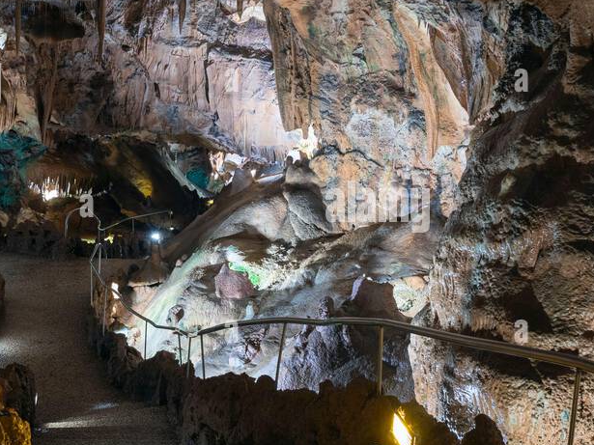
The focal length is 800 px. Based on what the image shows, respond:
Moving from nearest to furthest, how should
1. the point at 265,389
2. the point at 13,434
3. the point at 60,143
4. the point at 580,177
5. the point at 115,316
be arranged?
the point at 13,434, the point at 265,389, the point at 580,177, the point at 115,316, the point at 60,143

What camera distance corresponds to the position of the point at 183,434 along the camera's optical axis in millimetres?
6908

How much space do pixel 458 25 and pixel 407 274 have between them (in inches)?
221

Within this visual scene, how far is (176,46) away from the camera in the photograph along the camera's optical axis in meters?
20.7

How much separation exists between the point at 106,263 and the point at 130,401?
919 cm

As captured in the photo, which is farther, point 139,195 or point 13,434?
point 139,195

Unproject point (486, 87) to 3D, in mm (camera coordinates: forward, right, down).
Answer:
(8968, 2162, -1542)

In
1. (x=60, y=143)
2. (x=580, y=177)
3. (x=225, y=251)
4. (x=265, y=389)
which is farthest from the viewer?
(x=60, y=143)

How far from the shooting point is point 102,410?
33.0ft

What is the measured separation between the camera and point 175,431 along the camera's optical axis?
777 centimetres

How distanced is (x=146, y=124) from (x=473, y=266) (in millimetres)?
17930

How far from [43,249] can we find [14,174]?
31.1 feet

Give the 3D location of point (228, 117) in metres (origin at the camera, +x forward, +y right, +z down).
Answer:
(22.13, -1.83, -2.86)

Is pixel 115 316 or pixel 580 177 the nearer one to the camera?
pixel 580 177

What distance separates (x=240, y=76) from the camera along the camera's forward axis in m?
21.3

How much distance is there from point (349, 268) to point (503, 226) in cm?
877

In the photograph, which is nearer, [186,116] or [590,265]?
[590,265]

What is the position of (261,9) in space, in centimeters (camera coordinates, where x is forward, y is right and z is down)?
(1805, -76, -473)

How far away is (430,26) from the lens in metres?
10.7

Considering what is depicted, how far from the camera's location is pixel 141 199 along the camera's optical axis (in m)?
30.3

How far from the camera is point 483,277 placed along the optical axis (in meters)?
6.64

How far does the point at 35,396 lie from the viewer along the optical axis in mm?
9732

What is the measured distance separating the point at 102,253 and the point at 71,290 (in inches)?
149
